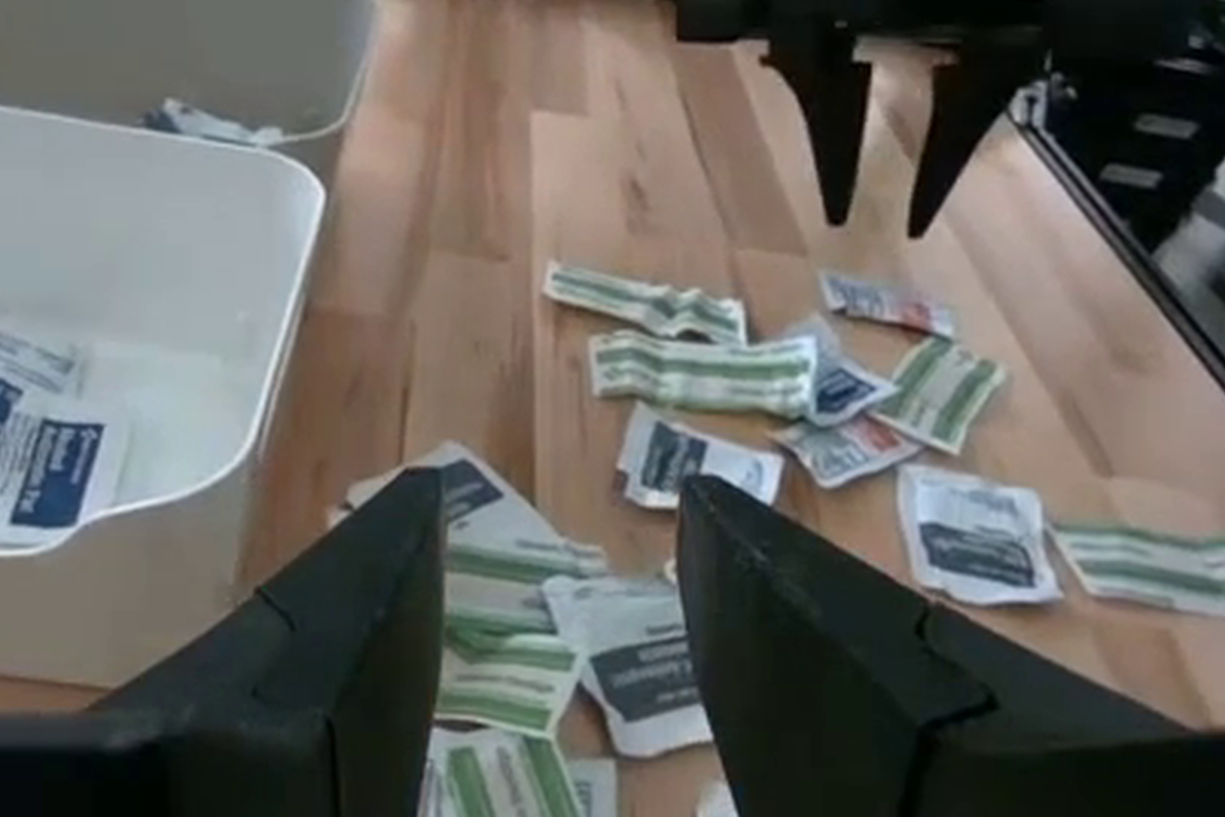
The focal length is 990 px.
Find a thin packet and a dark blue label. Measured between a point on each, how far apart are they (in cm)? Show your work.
Thin packet: pixel (620, 614), depth ≈ 28.2 cm
Dark blue label: pixel (65, 446), depth ≈ 28.5 cm
Offset across the image ≈ 16.7 cm
Depth offset = 28.5 - 28.2 = 0.3 cm
Straight-line distance = sqrt(offset across the image^2 + depth offset^2) = sqrt(16.7^2 + 0.3^2) = 16.7 cm
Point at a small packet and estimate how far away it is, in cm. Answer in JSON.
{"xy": [973, 519], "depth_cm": 33.8}
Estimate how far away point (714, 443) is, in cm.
34.6
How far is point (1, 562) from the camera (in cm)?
20.2
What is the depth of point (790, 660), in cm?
7.8
